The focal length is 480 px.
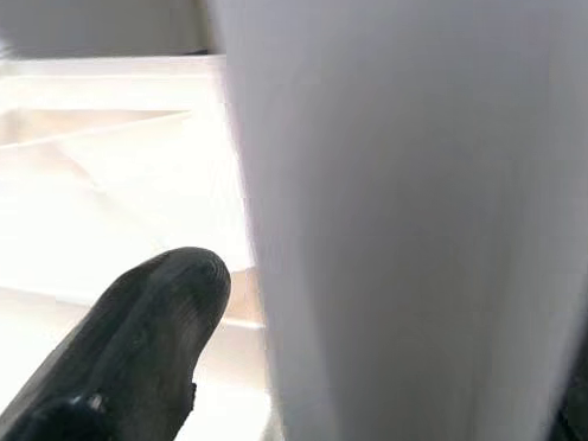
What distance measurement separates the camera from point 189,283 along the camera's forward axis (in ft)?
0.269

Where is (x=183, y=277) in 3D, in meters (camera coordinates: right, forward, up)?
(-0.018, 0.081, -0.009)

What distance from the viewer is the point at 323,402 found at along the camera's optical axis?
63 mm

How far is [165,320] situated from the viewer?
0.238ft

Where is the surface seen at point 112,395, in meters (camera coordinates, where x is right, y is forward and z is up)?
(-0.022, 0.060, -0.021)

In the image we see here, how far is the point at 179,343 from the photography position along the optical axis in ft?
0.247

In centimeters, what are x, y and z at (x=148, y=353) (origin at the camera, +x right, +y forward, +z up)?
(-2.0, 6.7, -1.8)

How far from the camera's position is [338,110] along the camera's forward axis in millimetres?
49

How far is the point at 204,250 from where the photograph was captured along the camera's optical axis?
3.76 inches

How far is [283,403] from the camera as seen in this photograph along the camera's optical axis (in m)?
0.066

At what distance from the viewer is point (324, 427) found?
0.214ft

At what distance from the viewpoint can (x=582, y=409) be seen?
0.067 metres
